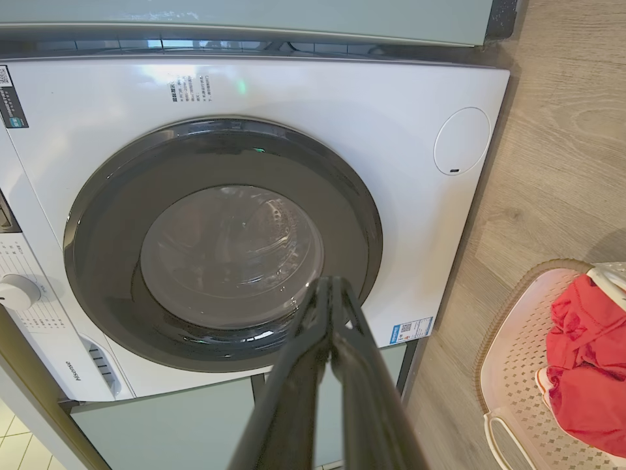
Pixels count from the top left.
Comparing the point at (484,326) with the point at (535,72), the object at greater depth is the point at (484,326).
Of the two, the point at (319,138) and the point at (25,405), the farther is the point at (25,405).
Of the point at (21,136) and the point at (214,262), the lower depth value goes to the point at (21,136).
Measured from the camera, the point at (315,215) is 0.53 metres away.
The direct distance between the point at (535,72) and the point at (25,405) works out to 1.06 metres.
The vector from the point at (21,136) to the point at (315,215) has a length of 0.40 metres.
